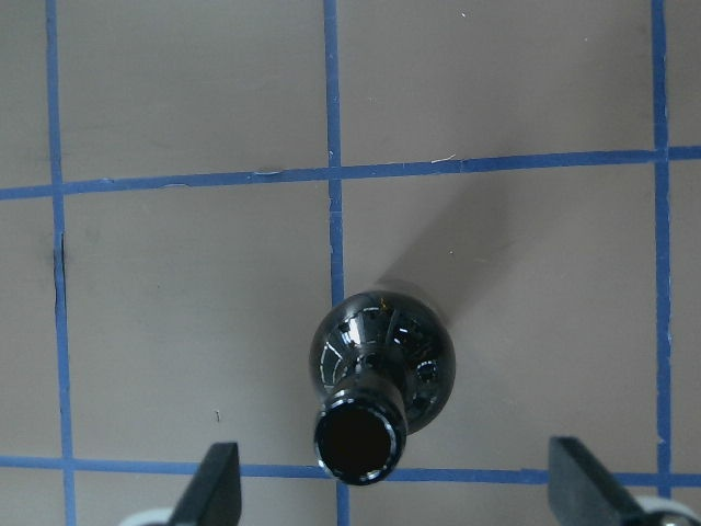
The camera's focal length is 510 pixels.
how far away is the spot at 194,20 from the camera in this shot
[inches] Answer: 16.3 inches
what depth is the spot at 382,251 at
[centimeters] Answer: 39.6 centimeters
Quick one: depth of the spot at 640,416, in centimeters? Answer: 37.3 centimeters
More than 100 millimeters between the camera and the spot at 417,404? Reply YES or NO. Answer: YES
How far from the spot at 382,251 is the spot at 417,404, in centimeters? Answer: 18.2 centimeters
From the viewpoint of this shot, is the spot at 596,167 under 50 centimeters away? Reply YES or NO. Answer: YES
